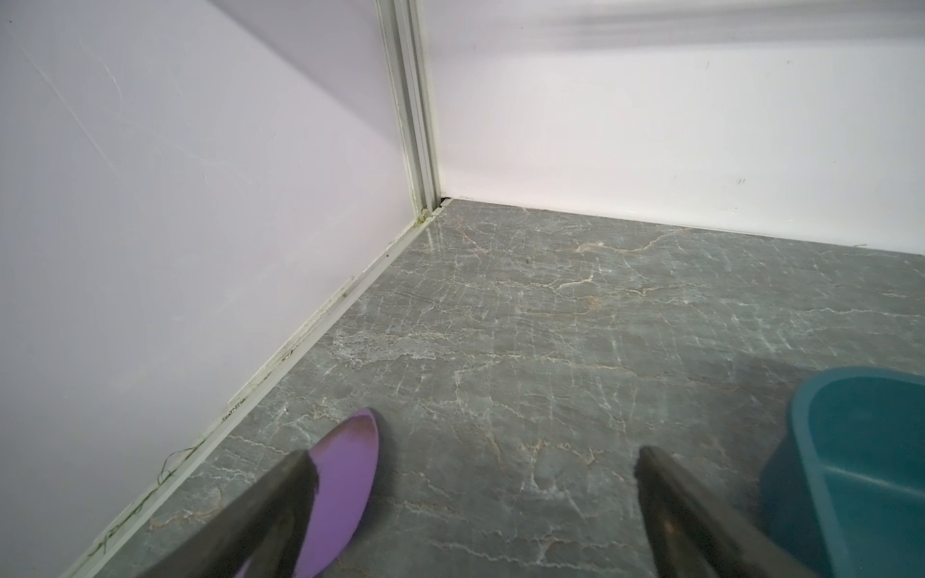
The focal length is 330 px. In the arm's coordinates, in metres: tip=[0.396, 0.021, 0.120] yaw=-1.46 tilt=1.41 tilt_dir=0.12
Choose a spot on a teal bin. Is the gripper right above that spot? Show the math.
Teal bin: at (843, 476)
Where the gripper would land: below the image
Offset right in the image: about 0.191 m
Offset up in the image: about 0.032 m
Image right, in the arm's axes = (cos(yaw), sin(yaw)) = (cos(-1.46), sin(-1.46)) = (0.111, -0.994)
Image up, in the arm's axes = (-sin(yaw), cos(yaw)) = (0.994, 0.111)
Move = offset right * image right + offset up * image up = 0.191 * (0.111, -0.994) + 0.032 * (0.994, 0.111) = (0.053, -0.186) m
New position = tip + move = (0.396, 0.021) + (0.053, -0.186) = (0.449, -0.165) m
Length of the move = sqrt(0.053^2 + (-0.186)^2) = 0.193 m
Lined up (within 0.02 m)? 0.193 >= 0.02, so no
